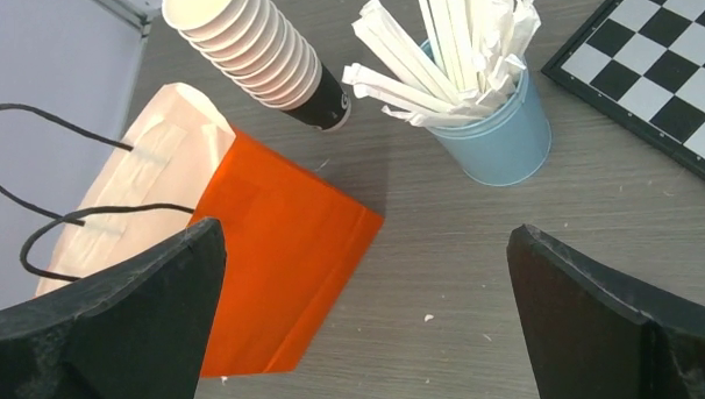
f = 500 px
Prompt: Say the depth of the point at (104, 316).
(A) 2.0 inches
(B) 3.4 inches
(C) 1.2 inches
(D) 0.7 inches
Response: (B) 3.4 inches

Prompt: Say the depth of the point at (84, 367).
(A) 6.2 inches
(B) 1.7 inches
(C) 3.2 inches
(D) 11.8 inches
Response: (C) 3.2 inches

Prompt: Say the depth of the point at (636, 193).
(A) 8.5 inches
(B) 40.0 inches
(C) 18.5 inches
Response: (C) 18.5 inches

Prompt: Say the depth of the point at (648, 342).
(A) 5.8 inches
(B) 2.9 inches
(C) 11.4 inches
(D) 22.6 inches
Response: (B) 2.9 inches

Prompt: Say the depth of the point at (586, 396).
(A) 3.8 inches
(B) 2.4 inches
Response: (A) 3.8 inches

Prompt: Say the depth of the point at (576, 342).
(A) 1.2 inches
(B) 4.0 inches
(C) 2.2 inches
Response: (B) 4.0 inches

